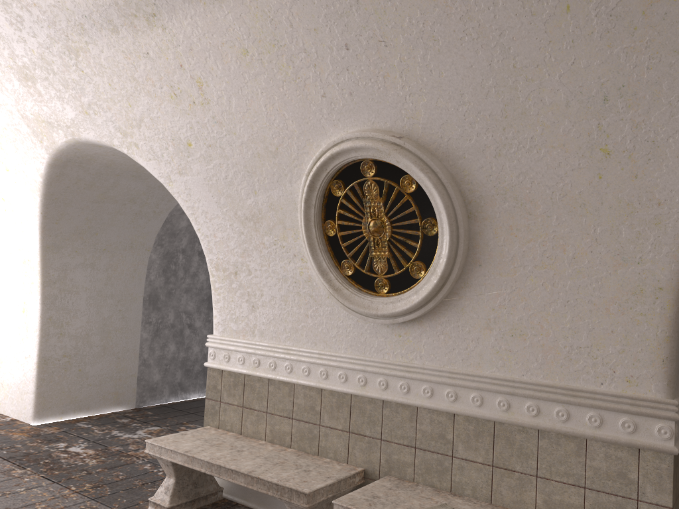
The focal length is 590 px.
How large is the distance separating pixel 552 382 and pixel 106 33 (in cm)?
373

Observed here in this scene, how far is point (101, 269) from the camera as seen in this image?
6.92 meters

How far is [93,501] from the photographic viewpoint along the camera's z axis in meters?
4.35

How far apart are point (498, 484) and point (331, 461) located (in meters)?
1.15

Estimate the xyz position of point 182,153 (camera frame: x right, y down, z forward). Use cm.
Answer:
(-122, -78, 456)

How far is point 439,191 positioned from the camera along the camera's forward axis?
132 inches

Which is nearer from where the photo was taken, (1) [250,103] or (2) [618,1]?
(2) [618,1]

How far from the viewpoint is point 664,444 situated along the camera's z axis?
288 centimetres

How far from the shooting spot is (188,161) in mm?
4559

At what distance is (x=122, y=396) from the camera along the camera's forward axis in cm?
722

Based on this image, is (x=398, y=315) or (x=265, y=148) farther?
(x=265, y=148)

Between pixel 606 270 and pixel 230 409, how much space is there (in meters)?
2.96

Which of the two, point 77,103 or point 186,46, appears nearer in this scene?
point 186,46

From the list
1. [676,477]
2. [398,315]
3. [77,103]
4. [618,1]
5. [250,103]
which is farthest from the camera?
[77,103]

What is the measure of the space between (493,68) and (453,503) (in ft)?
7.81

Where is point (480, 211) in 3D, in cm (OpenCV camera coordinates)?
(80, -24, 335)

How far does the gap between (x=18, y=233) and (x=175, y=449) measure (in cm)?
380

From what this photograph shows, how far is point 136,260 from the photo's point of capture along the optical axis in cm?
729

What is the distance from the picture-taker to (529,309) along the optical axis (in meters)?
3.28

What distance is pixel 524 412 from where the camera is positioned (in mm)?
3286

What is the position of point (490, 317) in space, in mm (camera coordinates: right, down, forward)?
(877, 368, 3417)

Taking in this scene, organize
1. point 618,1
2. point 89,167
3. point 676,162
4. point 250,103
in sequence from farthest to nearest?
1. point 89,167
2. point 250,103
3. point 676,162
4. point 618,1

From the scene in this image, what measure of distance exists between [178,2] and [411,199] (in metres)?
1.90
